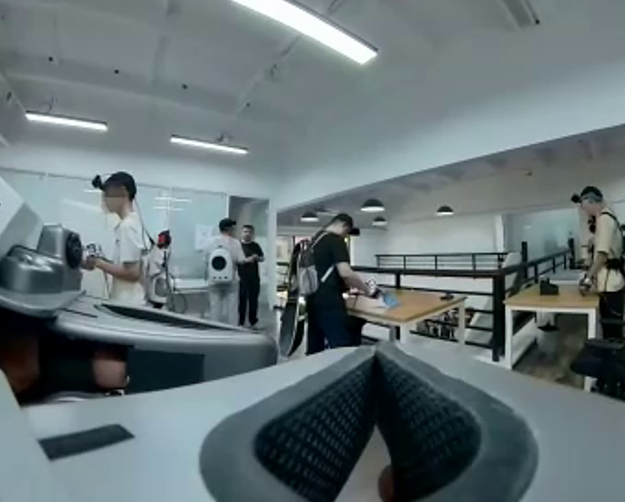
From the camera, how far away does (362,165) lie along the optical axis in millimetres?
3759

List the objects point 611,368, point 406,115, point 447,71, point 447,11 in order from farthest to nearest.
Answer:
point 406,115 → point 447,71 → point 447,11 → point 611,368

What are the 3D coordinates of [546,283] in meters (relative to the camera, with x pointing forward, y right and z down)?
(2.006, 2.108, 0.381)

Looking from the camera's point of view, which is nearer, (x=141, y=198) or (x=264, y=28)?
(x=264, y=28)

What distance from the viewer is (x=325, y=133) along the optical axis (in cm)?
449.9

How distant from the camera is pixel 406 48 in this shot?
2605 millimetres

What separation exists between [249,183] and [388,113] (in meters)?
3.220

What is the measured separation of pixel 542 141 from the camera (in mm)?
1729

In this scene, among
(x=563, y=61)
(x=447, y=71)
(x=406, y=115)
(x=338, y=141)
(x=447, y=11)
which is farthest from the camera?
(x=338, y=141)

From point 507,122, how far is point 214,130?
5.007 m

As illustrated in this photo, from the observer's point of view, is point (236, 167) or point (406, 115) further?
point (236, 167)

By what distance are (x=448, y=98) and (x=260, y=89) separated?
2.732m

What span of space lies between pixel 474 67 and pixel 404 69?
3.441ft

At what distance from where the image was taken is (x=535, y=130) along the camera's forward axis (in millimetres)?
1769

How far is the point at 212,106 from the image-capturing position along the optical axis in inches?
163.96

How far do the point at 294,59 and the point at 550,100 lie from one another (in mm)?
2979

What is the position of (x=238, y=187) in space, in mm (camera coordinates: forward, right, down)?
(5458, -1473, -1214)

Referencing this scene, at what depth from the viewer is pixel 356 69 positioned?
3152mm

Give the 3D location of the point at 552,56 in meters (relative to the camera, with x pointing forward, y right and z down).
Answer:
(1.499, 2.072, -1.712)

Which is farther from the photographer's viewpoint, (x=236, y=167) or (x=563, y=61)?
(x=236, y=167)

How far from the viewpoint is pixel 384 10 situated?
6.816 feet

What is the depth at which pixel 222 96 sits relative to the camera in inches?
162.59

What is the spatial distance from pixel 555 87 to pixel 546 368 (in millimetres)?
2637
